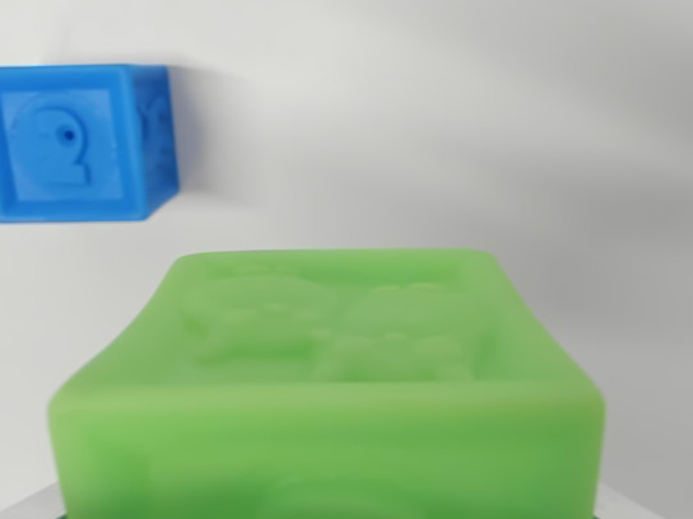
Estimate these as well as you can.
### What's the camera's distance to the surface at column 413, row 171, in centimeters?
Maybe 27.9 cm.

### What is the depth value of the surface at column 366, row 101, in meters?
Somewhere near 0.272 m.

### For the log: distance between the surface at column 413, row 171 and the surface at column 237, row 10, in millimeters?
I'd say 97 mm.

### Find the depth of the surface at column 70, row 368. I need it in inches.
12.0 in, roughly.

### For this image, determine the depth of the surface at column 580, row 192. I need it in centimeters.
I'd say 28.1 cm.

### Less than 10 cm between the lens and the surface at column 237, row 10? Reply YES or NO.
NO.

